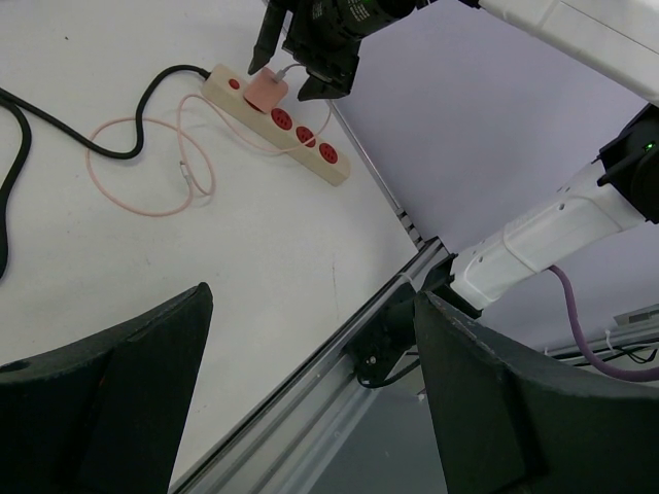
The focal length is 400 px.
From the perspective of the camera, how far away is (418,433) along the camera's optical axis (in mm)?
542

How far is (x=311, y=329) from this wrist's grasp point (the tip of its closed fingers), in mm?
357

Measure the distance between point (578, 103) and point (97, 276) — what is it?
684 mm

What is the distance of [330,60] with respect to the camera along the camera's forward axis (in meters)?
0.427

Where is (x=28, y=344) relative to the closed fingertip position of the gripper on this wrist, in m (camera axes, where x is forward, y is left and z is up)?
(0.153, 0.221, -0.054)

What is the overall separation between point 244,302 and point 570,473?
411 millimetres

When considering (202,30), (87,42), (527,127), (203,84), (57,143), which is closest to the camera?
(57,143)

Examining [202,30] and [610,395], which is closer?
[610,395]

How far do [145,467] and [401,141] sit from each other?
0.755m

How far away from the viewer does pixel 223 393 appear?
0.389 m

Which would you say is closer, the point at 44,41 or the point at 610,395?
the point at 610,395

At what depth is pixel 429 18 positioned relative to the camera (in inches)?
26.57

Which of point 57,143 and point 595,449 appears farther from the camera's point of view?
point 57,143

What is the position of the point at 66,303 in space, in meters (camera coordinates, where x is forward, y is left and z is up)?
(0.330, 0.216, -0.044)

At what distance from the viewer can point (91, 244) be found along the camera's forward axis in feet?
1.191

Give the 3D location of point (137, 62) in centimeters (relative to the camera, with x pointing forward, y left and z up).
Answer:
(48.4, 23.1, 22.7)

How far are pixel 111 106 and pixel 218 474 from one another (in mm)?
390

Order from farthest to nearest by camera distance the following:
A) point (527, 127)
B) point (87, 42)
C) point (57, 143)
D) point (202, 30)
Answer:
point (527, 127)
point (202, 30)
point (87, 42)
point (57, 143)

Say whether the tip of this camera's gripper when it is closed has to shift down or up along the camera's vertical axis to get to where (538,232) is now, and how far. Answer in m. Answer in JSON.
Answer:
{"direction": "up", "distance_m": 0.035}

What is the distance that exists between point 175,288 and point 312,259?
0.200 m

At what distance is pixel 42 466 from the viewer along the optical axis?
2.55 inches

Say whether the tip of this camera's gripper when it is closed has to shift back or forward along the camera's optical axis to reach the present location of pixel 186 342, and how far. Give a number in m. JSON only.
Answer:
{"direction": "back", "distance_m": 0.025}

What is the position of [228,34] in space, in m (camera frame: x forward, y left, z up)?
(0.628, 0.157, 0.338)

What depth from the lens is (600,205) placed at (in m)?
0.358

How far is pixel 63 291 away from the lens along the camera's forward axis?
0.333m

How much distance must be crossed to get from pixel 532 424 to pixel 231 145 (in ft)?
1.715

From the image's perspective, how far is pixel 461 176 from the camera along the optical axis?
74.2 centimetres
